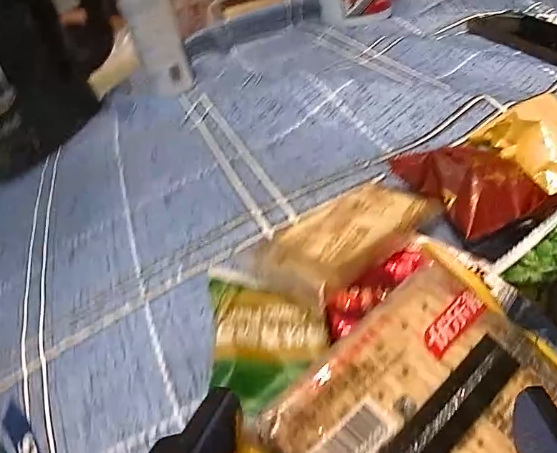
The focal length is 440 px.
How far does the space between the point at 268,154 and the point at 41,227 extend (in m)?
0.18

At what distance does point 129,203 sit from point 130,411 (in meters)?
0.15

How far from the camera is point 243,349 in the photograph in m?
0.14

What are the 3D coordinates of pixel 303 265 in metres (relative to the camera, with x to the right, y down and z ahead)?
(0.009, 0.014, 0.155)

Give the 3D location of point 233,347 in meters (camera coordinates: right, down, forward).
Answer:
(-0.015, 0.038, 0.138)

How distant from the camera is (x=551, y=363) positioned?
0.359 ft

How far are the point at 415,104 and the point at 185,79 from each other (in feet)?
0.75

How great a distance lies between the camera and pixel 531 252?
12.8 cm

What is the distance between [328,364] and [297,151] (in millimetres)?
170

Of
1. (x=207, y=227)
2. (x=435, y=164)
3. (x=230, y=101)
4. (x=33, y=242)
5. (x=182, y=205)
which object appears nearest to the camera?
(x=435, y=164)

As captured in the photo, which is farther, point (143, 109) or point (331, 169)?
point (143, 109)

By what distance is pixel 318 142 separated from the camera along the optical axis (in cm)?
26.5

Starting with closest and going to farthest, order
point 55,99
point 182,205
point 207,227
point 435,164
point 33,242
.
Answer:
point 435,164 < point 207,227 < point 182,205 < point 33,242 < point 55,99

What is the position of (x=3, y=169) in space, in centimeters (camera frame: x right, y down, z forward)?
(-29.1, -6.7, 39.4)

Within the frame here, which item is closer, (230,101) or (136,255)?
(136,255)

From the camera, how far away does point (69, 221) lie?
290mm

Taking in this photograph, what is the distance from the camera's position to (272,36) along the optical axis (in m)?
0.44

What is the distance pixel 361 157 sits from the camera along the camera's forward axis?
9.57 inches

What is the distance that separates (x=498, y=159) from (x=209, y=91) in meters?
0.27

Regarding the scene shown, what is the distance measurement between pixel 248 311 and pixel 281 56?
0.31 meters

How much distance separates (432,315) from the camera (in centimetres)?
12.0

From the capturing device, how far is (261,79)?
0.35 m

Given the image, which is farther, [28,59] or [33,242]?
[28,59]
